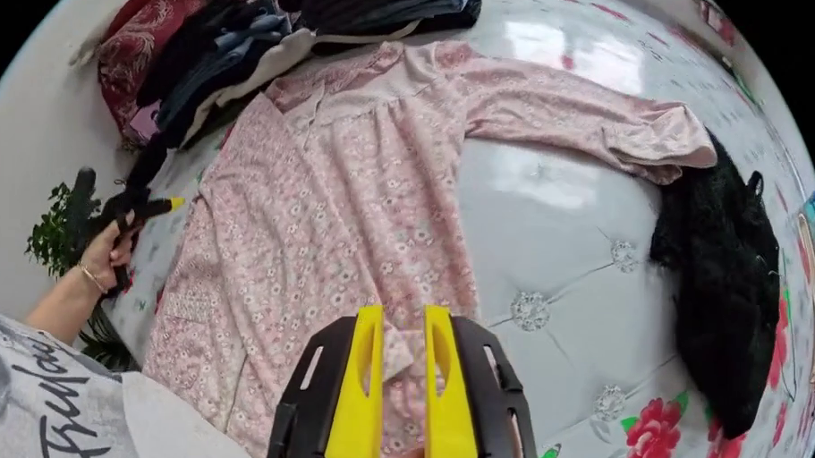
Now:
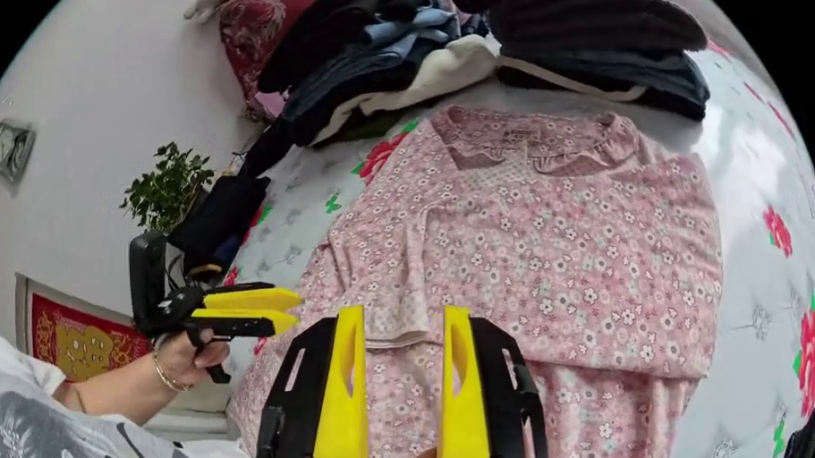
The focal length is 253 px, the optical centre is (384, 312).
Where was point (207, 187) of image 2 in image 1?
[97, 214]
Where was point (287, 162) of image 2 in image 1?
[164, 169]
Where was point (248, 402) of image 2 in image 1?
[158, 362]
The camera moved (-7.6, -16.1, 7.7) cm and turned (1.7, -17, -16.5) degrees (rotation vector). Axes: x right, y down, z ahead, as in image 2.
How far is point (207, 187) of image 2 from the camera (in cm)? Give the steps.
In image 1: (97, 214)
Lens distortion: too large to triangulate
Depth ≈ 74.6 cm
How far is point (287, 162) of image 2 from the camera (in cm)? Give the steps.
In image 1: (164, 169)
Lens distortion: too large to triangulate
Depth ≈ 67.0 cm
